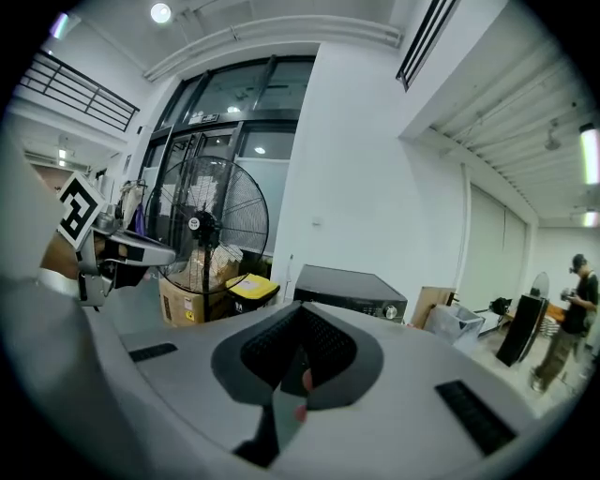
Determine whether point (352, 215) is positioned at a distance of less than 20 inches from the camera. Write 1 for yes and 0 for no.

0

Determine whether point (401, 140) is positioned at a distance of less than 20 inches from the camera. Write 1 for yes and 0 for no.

0

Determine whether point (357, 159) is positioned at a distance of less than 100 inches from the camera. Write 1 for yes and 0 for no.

1

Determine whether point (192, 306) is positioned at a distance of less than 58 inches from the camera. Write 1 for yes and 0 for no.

1

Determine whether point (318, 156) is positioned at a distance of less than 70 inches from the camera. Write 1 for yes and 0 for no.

1

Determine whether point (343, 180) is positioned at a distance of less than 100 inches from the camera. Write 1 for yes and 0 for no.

1

